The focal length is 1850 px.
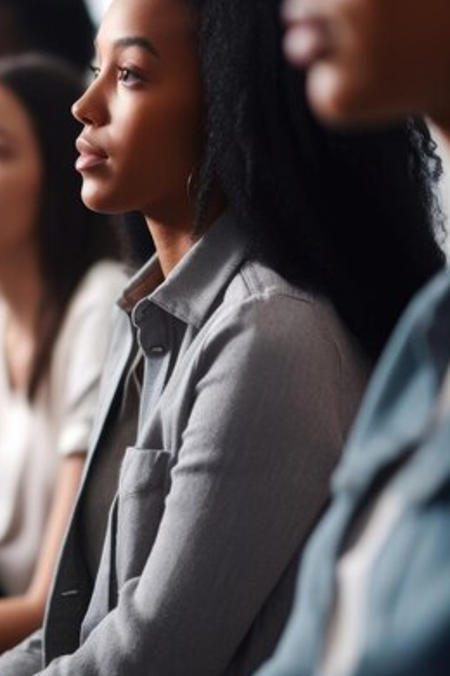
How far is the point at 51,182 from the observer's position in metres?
2.58

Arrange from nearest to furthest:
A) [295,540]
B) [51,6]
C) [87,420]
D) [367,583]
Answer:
[367,583], [295,540], [87,420], [51,6]

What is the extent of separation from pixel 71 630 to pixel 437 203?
20.3 inches

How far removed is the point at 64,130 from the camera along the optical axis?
2614 mm

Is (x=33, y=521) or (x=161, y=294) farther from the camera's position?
(x=33, y=521)

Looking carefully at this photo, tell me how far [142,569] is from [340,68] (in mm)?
704

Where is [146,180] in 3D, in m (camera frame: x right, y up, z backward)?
(-0.07, 0.14, -1.64)

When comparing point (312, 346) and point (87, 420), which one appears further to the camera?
point (87, 420)

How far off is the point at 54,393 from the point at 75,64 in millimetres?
745

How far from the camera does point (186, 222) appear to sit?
1.68m

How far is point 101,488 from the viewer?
5.70ft

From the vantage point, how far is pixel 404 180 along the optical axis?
1.61m

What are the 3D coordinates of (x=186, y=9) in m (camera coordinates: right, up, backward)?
(-0.03, 0.29, -1.64)

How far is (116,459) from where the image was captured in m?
1.74

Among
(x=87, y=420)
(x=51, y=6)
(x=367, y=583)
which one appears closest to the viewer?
(x=367, y=583)

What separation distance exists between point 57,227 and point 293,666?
1.65m

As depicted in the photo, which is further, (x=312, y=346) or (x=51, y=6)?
(x=51, y=6)

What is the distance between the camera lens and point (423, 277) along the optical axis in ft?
5.20

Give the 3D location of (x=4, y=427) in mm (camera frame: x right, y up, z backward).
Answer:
(-306, -125, -2570)

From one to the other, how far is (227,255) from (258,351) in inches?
6.0

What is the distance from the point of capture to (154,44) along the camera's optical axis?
164 cm

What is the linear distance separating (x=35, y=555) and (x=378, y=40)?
1.68m

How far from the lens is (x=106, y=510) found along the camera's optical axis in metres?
1.73
